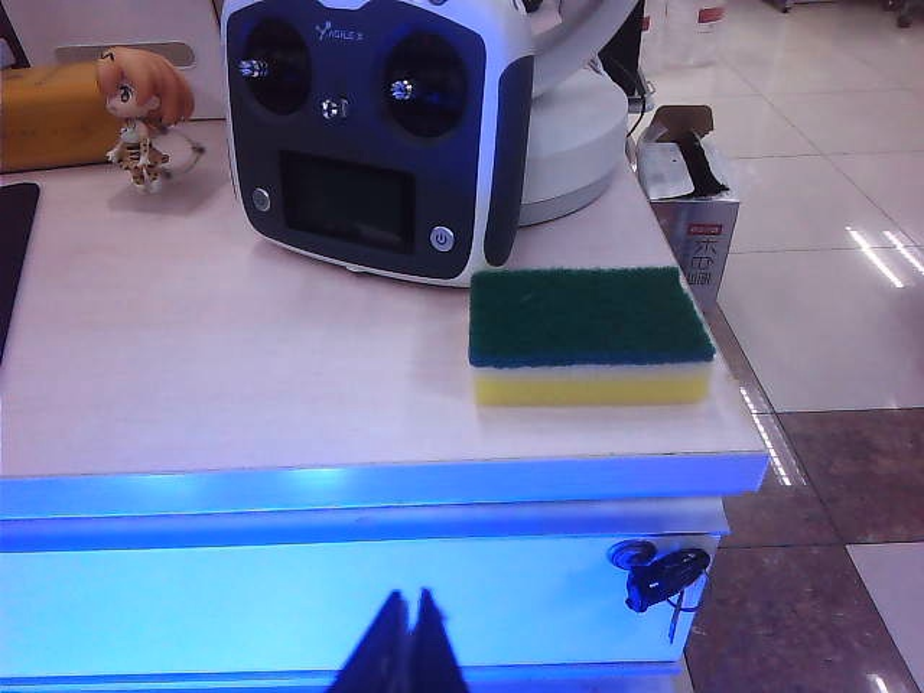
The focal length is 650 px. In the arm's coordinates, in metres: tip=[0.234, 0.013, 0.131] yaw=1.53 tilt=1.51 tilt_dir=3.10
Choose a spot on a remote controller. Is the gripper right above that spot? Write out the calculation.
Remote controller: pixel (378, 130)
Spot straight below the gripper: below the picture
Error right in the picture ≈ -0.043 m
Error up in the picture ≈ 0.271 m
Picture right, in the arm's axes = (cos(yaw), sin(yaw)) = (cos(1.53), sin(1.53)) = (0.041, 0.999)
Picture up, in the arm's axes = (-sin(yaw), cos(yaw)) = (-0.999, 0.041)
Move = error right × picture right + error up × picture up = -0.043 × (0.041, 0.999) + 0.271 × (-0.999, 0.041) = (-0.272, -0.032) m
New position = tip + move = (0.234, 0.013) + (-0.272, -0.032) = (-0.038, -0.019) m
Distance to move = √((-0.272)² + (-0.032)²) = 0.274 m
Lined up (within 0.02 m)? 0.274 ≥ 0.02, so no
